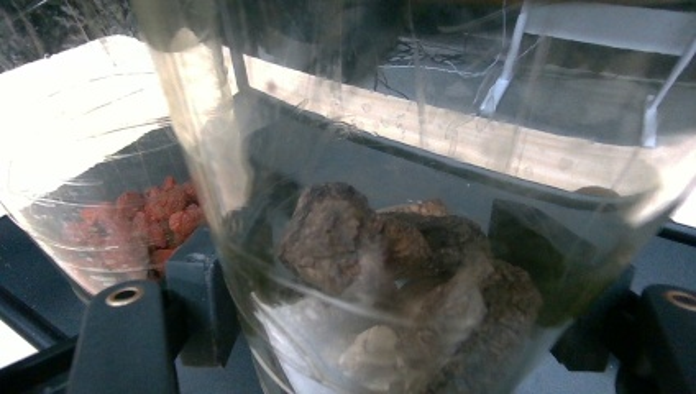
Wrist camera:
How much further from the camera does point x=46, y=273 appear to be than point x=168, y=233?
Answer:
4.5cm.
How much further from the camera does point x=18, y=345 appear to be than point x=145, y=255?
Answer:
4.5cm.
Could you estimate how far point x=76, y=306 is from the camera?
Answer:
15.2cm.
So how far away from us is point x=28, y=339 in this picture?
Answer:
14.2cm.
